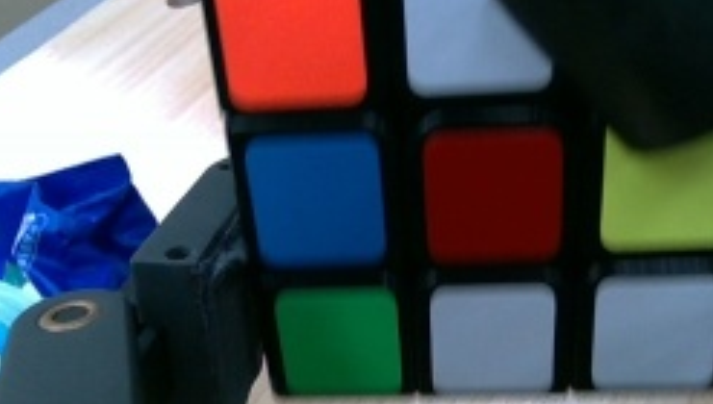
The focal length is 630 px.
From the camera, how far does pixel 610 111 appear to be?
0.065m

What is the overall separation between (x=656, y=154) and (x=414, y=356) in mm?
39

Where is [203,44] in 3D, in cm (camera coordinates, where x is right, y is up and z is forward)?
(-8.9, 9.3, 37.4)

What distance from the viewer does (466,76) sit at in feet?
0.213

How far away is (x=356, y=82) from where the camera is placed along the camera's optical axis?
0.067 m

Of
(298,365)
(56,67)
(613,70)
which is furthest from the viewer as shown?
(56,67)

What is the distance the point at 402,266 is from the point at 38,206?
0.171m

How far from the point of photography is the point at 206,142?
30.4 centimetres

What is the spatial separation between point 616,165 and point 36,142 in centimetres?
35.3

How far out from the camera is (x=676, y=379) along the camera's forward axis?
74mm

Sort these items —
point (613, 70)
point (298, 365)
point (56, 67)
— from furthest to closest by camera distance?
point (56, 67) → point (298, 365) → point (613, 70)

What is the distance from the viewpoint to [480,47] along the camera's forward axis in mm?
63

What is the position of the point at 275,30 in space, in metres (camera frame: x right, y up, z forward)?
(-0.008, 0.018, 0.066)

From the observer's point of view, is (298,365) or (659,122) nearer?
(659,122)

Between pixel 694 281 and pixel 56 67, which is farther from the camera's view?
pixel 56 67

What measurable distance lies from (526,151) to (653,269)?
0.021m

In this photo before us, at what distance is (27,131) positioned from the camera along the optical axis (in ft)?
1.223

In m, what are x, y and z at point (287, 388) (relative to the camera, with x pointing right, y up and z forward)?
(-0.009, -0.024, 0.084)

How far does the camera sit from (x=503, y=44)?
6.3 centimetres

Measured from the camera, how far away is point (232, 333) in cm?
7.8

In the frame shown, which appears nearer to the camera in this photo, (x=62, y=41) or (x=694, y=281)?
(x=694, y=281)

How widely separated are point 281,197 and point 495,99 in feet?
0.087
